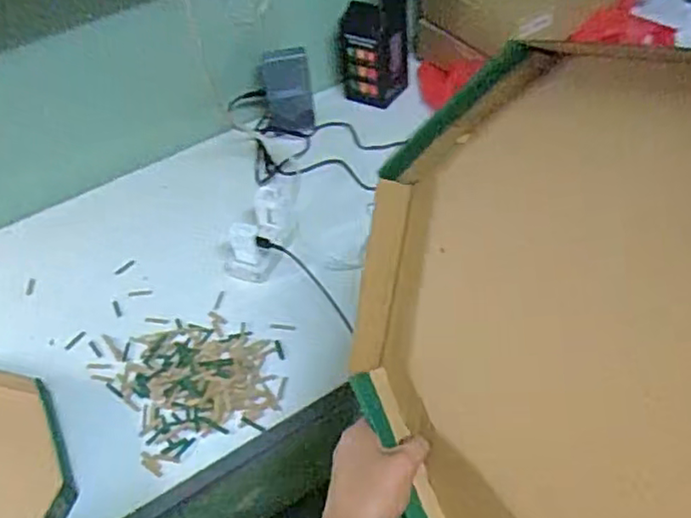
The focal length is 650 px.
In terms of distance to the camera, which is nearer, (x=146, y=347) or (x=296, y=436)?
(x=296, y=436)

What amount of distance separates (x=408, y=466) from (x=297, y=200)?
0.56m

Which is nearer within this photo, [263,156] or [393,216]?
[393,216]

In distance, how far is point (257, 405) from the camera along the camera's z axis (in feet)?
2.42

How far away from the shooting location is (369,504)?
0.44 m

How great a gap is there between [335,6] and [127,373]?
65.9 centimetres

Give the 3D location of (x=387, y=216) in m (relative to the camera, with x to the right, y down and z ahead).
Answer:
(0.032, -0.032, 0.500)

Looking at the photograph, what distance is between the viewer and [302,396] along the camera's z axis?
74.1 cm

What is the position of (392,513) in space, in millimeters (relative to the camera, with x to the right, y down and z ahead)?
(32, 175, 445)

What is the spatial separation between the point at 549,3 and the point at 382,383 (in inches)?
30.61

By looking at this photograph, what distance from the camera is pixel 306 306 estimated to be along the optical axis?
82.3 cm

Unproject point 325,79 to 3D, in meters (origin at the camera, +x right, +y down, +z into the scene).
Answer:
(-0.034, -0.302, 1.091)

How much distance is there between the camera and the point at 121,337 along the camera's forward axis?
825 mm

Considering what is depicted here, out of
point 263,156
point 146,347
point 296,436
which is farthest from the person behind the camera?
point 263,156

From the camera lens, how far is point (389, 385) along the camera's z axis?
1.752ft

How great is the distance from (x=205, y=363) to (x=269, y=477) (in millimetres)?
155

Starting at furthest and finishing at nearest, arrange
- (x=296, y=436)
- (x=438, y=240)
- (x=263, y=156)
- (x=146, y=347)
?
(x=263, y=156) → (x=146, y=347) → (x=296, y=436) → (x=438, y=240)

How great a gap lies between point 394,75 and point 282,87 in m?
0.19

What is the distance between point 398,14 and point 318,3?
0.13 meters

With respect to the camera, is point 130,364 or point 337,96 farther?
point 337,96

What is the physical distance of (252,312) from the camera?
2.737ft

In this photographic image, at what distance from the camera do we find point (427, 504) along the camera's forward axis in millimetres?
505

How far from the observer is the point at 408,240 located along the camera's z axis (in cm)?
51.3
